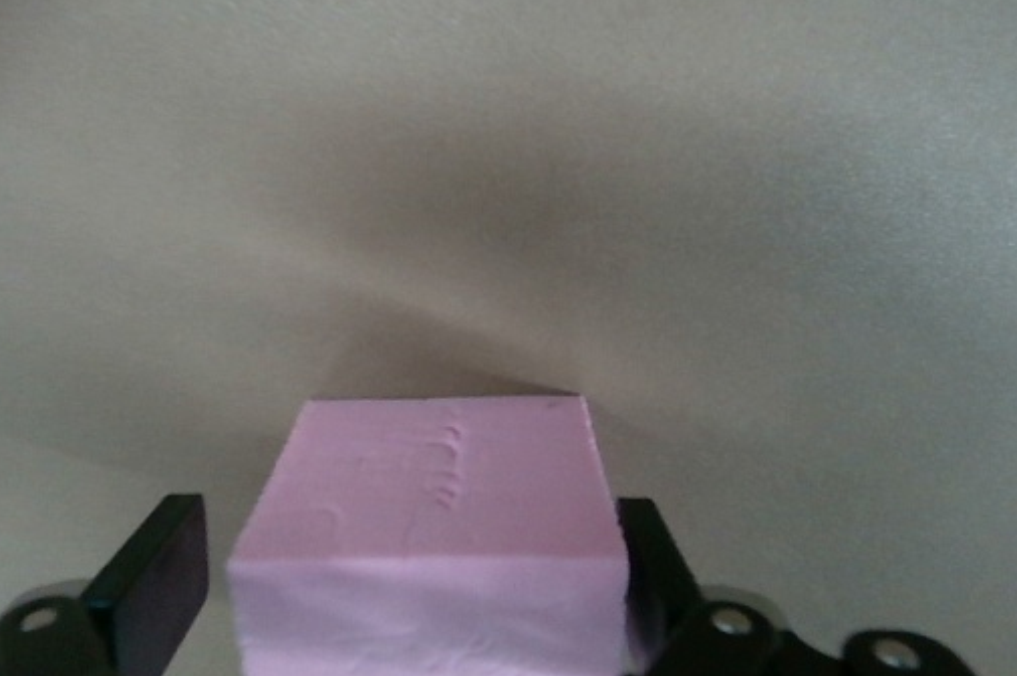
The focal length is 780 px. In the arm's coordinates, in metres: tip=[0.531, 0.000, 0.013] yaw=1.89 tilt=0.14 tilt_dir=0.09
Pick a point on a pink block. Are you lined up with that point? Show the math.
Pink block: at (431, 548)
Spot straight below the gripper: (408, 548)
Offset right in the picture ≈ 0.008 m
Offset up in the picture ≈ 0.023 m
Picture right, in the arm's axes = (cos(yaw), sin(yaw)) = (cos(1.89), sin(1.89)) = (-0.314, 0.949)
Picture up, in the arm's axes = (-sin(yaw), cos(yaw)) = (-0.949, -0.314)
Move = offset right × picture right + offset up × picture up = 0.008 × (-0.314, 0.949) + 0.023 × (-0.949, -0.314) = (-0.024, 0.000) m
New position = tip + move = (0.531, 0.000) + (-0.024, 0.000) = (0.507, 0.000) m
Length of the move = √((-0.024)² + 0.000²) = 0.024 m
Lined up (within 0.02 m)? 0.024 ≥ 0.02, so no
